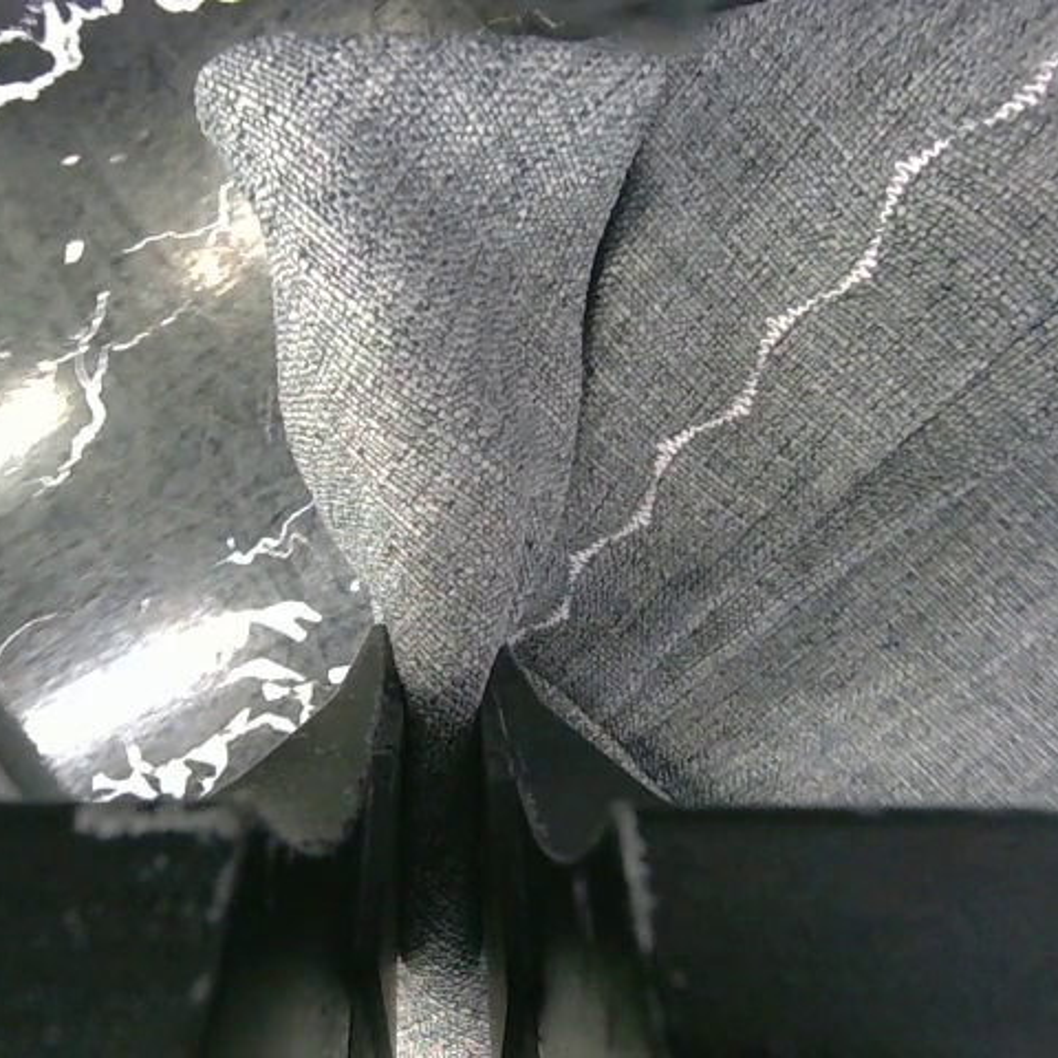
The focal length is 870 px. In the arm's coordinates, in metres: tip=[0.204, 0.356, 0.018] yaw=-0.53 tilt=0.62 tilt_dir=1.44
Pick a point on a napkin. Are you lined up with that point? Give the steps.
Napkin: pixel (799, 441)
Going straight down, the gripper lands at: (456, 632)
Offset right in the picture ≈ 0.054 m
Offset up in the picture ≈ 0.039 m
Picture right, in the arm's axes = (cos(yaw), sin(yaw)) = (cos(-0.53), sin(-0.53)) = (0.863, -0.506)
Picture up, in the arm's axes = (-sin(yaw), cos(yaw)) = (0.506, 0.863)
Move = offset right × picture right + offset up × picture up = 0.054 × (0.863, -0.506) + 0.039 × (0.506, 0.863) = (0.066, 0.006) m
Target = tip + move = (0.204, 0.356) + (0.066, 0.006) = (0.270, 0.362) m
Distance to move = √(0.066² + 0.006²) = 0.066 m
Lined up (within 0.02 m)? 0.066 ≥ 0.02, so no
